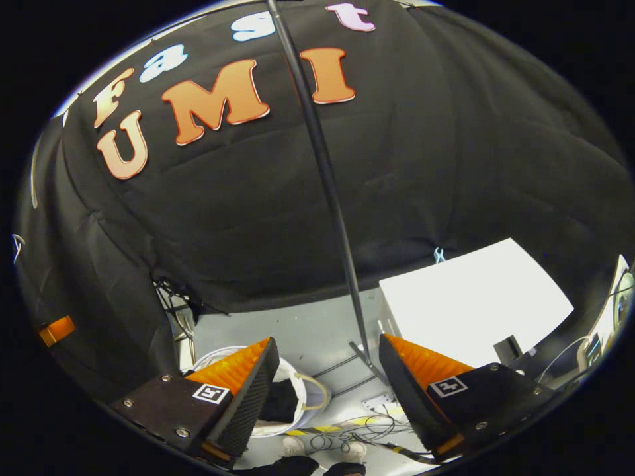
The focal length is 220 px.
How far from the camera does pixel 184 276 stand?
1.070m

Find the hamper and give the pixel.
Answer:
(299, 413)

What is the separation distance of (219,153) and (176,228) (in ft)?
1.568

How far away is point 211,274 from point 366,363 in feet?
3.358

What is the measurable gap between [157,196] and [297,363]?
1.245 metres

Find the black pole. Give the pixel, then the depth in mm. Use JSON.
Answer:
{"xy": [326, 179], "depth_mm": 290}

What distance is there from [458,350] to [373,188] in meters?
0.778

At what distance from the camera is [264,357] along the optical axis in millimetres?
114

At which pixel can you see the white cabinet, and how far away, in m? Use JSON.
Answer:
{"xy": [471, 304], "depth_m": 0.412}

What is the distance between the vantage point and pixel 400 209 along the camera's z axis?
3.188ft

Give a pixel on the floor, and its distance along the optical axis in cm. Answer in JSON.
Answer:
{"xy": [293, 331], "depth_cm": 122.2}

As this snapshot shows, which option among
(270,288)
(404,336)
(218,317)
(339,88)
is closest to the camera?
(404,336)

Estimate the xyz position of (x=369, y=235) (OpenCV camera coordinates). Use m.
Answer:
(0.263, -0.014, 1.044)

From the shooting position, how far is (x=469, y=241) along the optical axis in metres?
1.118

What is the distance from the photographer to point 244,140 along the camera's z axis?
67.8 centimetres

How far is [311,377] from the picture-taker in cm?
92.5

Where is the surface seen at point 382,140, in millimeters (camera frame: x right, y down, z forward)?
(265, -459, 754)

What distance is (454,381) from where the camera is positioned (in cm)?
6.0

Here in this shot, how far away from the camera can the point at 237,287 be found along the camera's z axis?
1191 mm

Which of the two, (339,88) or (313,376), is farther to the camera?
(313,376)

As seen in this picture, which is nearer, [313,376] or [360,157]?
[360,157]
